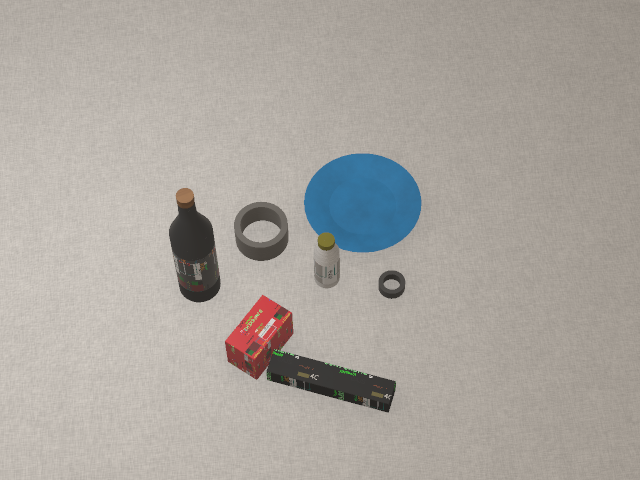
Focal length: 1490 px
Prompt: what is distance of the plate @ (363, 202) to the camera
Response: 2.81 m

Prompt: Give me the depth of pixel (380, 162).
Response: 2.84 m

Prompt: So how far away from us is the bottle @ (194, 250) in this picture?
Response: 2.55 m

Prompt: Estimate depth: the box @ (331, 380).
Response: 2.58 m

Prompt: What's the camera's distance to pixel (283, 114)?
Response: 2.92 m

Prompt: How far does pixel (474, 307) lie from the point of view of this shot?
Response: 2.69 m

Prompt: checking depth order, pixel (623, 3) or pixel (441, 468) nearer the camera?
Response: Pixel (441, 468)

